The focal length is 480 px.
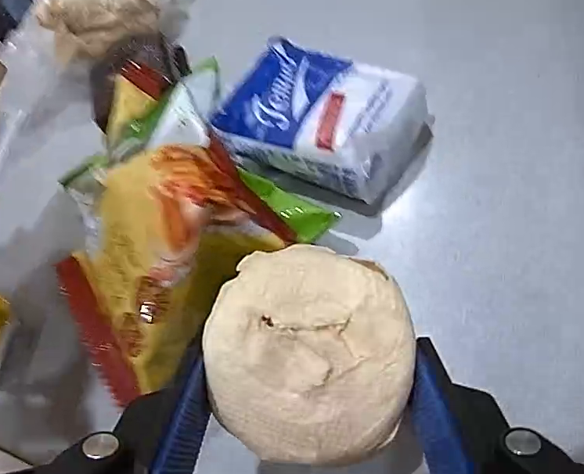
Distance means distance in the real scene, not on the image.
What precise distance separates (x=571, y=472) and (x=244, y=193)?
10.8 centimetres

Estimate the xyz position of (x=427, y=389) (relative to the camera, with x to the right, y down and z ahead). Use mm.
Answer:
(29, 33, 98)

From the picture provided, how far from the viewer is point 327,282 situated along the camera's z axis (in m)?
0.108

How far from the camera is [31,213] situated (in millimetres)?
234

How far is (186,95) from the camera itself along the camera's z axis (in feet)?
0.610

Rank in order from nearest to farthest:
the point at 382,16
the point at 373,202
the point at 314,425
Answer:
the point at 314,425
the point at 373,202
the point at 382,16

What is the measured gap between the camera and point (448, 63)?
0.667ft

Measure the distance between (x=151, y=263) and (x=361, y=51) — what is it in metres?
0.148

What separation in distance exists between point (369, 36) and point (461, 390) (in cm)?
18.4

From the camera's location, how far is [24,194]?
24.2 centimetres

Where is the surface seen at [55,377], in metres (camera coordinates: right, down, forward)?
(-0.105, 0.062, 0.190)

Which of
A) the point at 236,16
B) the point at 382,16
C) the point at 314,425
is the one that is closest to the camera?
the point at 314,425

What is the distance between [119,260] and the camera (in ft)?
0.468

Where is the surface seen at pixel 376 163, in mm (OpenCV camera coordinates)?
(30, -26, 168)

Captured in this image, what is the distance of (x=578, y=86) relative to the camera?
0.593ft

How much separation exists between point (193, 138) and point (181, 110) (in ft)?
0.053

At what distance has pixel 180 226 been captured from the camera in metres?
0.129

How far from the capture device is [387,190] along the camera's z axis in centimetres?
18.5

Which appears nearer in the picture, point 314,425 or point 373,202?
point 314,425

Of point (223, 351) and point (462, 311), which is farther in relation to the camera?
point (462, 311)

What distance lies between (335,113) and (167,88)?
0.242 feet

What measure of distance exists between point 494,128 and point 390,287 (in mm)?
113

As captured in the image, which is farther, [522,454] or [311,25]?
[311,25]
